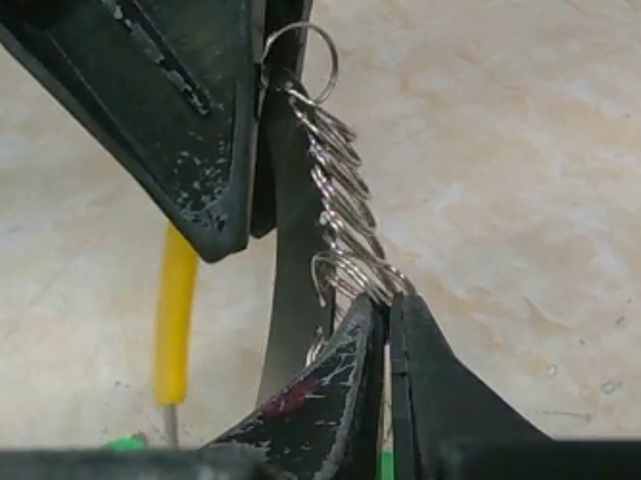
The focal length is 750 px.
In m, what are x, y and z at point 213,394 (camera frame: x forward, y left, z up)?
(0.305, 0.041, -0.060)

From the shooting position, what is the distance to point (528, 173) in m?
0.409

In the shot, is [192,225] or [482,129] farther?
[482,129]

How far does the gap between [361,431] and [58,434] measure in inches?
9.23

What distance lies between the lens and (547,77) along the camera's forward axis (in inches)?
19.07

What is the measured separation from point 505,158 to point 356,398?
1.138ft

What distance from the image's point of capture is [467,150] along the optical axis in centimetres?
42.3

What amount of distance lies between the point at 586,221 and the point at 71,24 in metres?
0.283

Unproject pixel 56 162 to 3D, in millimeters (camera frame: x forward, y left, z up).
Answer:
(413, 137, 41)

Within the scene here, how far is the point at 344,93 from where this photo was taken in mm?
465

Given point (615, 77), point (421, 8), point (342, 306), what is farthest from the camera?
point (421, 8)

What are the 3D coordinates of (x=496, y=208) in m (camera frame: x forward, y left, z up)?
(0.386, -0.092, 0.017)

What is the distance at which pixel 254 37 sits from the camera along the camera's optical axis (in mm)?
170

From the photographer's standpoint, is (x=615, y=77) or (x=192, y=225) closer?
(x=192, y=225)

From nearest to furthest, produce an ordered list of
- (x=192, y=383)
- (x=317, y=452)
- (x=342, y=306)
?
(x=317, y=452) < (x=342, y=306) < (x=192, y=383)

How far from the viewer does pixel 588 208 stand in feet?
1.269

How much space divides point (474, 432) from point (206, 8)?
4.85 inches

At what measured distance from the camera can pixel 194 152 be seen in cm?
17.9

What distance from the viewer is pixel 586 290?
0.344 meters

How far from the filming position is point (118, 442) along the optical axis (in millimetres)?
290

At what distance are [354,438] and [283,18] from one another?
0.468 feet

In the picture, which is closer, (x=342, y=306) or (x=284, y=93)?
(x=342, y=306)
